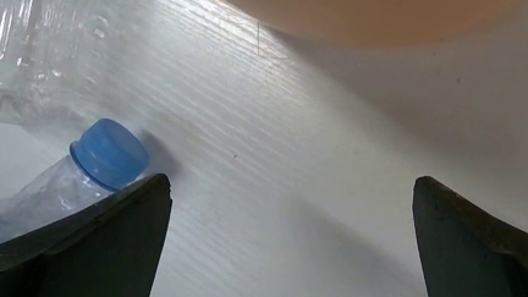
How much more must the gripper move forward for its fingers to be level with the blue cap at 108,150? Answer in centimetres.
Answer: 5.1 cm.
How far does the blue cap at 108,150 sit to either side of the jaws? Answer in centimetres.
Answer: Left by 8.7 cm.
